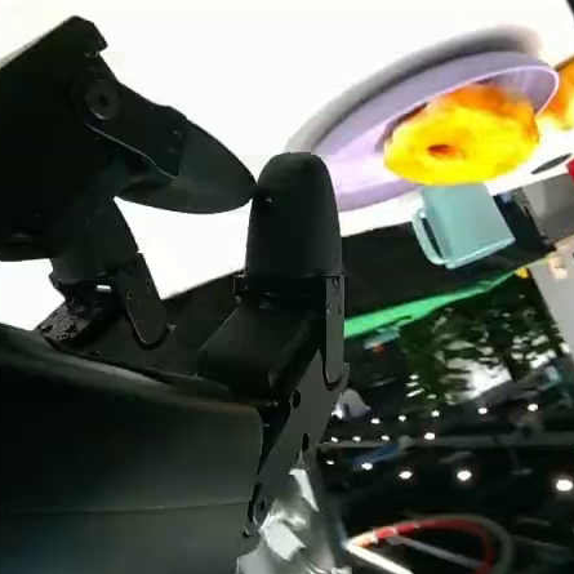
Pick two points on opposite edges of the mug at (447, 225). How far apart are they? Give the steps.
Actual size ≈ 9.0 cm
Edge pixels: (418, 240), (493, 203)
Size in pixels = √((493 − 418)² + (240 − 203)²) = 84 px
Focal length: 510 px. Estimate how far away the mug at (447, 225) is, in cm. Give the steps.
Distance from the camera = focal length × actual size / size in pixels = 510 × 9.0 / 84 = 54.6 cm
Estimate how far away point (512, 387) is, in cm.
447.5
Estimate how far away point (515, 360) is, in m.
4.350
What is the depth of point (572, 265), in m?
2.428
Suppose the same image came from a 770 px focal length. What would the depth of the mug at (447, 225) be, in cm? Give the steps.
Distance from the camera = focal length × actual size / size in pixels = 770 × 9.0 / 84 = 82.5 cm
